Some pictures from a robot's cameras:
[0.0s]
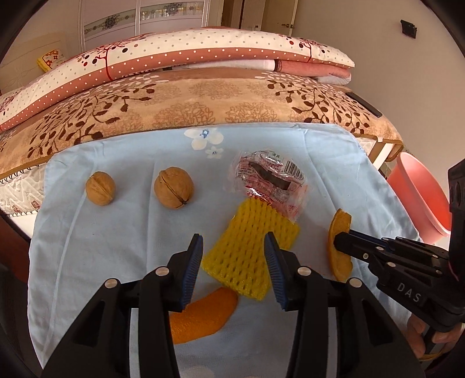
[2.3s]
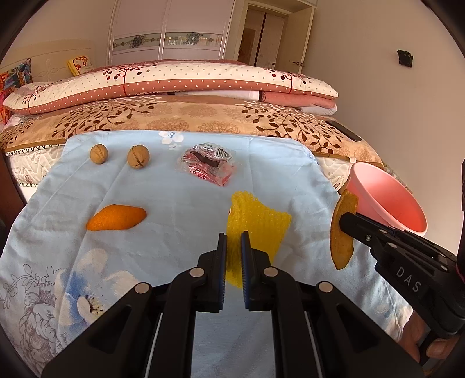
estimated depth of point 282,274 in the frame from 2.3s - 7.5 centimeters
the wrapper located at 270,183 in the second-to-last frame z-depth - 17.3 centimeters
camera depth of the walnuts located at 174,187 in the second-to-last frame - 14.2 centimeters
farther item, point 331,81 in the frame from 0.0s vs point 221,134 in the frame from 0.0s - point 331,81 in the frame from 0.0s
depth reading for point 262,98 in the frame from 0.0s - 32.7 centimeters
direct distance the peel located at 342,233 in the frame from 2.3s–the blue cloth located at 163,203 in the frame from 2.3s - 19.2 centimeters
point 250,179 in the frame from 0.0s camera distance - 17.3 centimeters
